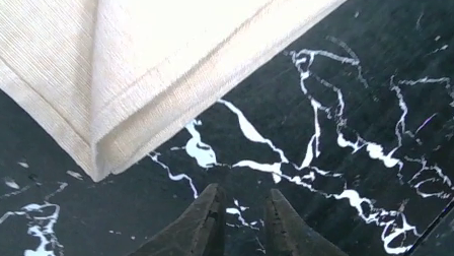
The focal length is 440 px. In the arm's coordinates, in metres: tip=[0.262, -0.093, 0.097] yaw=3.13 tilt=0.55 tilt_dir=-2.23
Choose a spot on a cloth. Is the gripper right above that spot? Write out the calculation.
Cloth: pixel (119, 0)
Going straight down, the gripper lands at: (188, 111)
Error right in the picture ≈ -0.028 m
Error up in the picture ≈ 0.055 m
Picture right, in the arm's axes = (cos(yaw), sin(yaw)) = (cos(3.13), sin(3.13)) = (-1.000, 0.012)
Picture up, in the arm's axes = (-sin(yaw), cos(yaw)) = (-0.012, -1.000)
Move = error right × picture right + error up × picture up = -0.028 × (-1.000, 0.012) + 0.055 × (-0.012, -1.000) = (0.027, -0.055) m
New position = tip + move = (0.262, -0.093) + (0.027, -0.055) = (0.289, -0.148) m
Distance to move = √(0.027² + (-0.055)²) = 0.061 m
Lined up (within 0.02 m)? 0.061 ≥ 0.02, so no
